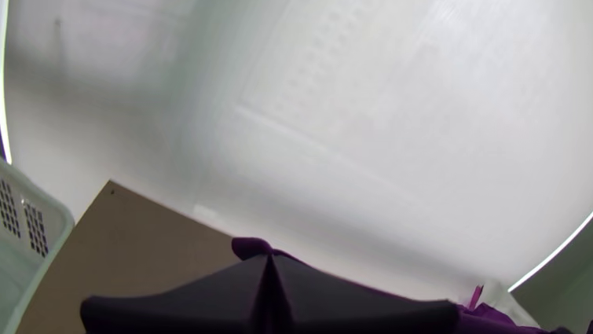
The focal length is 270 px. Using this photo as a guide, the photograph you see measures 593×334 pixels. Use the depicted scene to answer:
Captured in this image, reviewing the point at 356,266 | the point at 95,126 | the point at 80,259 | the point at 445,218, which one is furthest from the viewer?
the point at 356,266

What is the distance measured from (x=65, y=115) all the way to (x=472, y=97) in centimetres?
80.2

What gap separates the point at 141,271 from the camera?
14.42 inches

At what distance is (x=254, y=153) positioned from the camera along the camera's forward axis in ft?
1.59

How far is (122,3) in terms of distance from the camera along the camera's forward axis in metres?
0.31

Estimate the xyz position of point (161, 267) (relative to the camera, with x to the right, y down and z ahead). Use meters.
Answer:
(-0.225, 0.168, 0.392)

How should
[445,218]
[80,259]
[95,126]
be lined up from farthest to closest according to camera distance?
[445,218], [95,126], [80,259]

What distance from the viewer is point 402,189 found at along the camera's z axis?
526 mm

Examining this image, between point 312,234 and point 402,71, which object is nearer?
point 402,71

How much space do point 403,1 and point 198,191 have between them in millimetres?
514

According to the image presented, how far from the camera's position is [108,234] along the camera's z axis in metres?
0.38

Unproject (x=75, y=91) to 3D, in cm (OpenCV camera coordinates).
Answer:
(-42.5, -16.2, 38.7)

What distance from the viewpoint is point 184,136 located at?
1.516 feet

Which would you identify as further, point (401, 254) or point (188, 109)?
point (401, 254)

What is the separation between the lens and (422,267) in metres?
0.69

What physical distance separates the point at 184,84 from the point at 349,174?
1.102 ft

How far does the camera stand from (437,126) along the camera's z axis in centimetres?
44.1

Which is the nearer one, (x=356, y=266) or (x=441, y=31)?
(x=441, y=31)

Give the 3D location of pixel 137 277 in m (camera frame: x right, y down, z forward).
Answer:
(-0.253, 0.175, 0.356)

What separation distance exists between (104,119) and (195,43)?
251 mm

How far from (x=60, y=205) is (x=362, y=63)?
57.5 cm

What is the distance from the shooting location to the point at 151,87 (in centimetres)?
40.2

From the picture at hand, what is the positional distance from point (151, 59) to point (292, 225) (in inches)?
17.19
